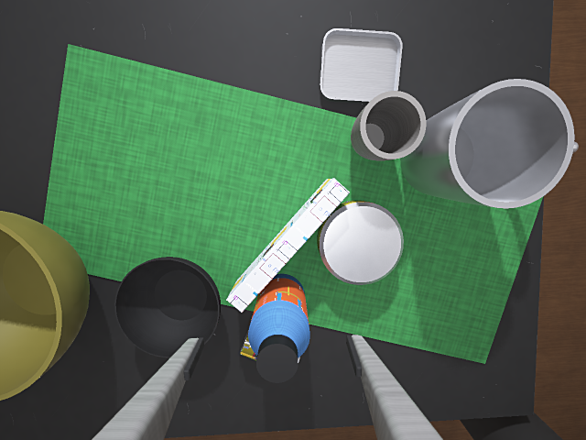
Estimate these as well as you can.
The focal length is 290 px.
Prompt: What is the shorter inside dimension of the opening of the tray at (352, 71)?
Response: 6 cm

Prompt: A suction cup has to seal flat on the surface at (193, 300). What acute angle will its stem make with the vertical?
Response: 0°

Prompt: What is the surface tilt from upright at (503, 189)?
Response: 2°

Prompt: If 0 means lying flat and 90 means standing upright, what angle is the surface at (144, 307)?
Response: 45°

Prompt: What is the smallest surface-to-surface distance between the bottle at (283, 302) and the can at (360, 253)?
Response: 4 cm

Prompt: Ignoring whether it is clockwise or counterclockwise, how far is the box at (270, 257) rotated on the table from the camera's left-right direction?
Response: 49°

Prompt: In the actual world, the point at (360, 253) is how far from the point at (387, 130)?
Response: 13 cm

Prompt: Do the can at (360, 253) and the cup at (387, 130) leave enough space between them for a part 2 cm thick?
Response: yes

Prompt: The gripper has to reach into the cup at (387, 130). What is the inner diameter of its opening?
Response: 4 cm

